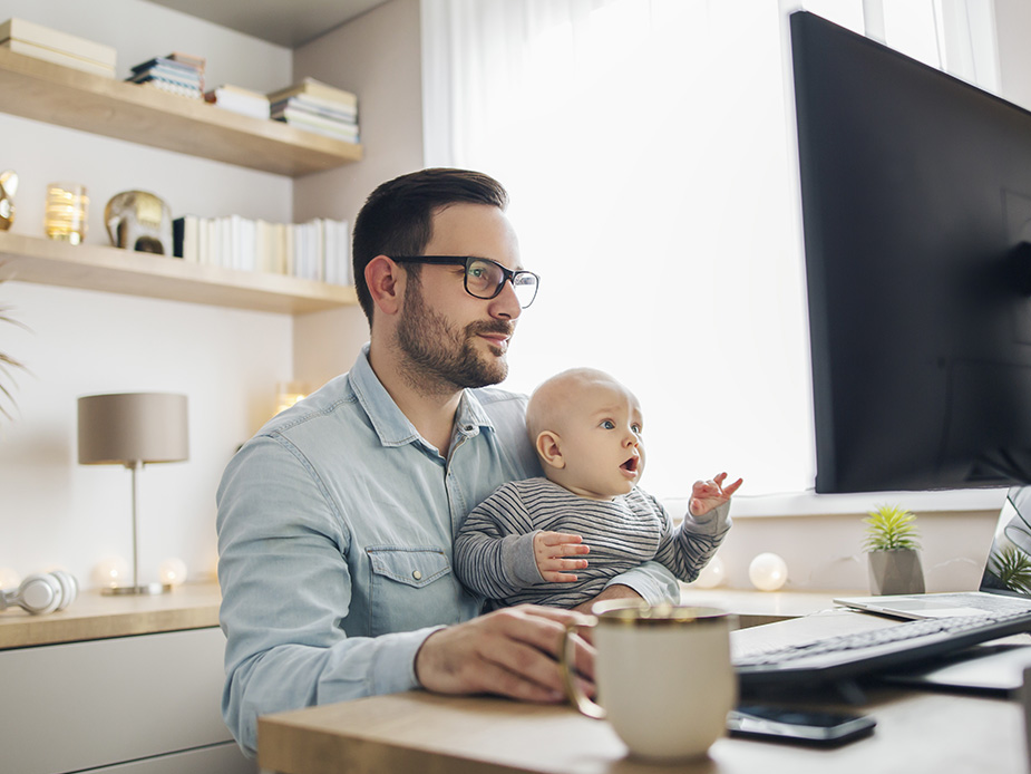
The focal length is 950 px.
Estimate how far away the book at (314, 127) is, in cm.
352.1
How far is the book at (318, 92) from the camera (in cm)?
353.1
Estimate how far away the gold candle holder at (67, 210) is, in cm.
297.5
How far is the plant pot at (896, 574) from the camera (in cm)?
190.2
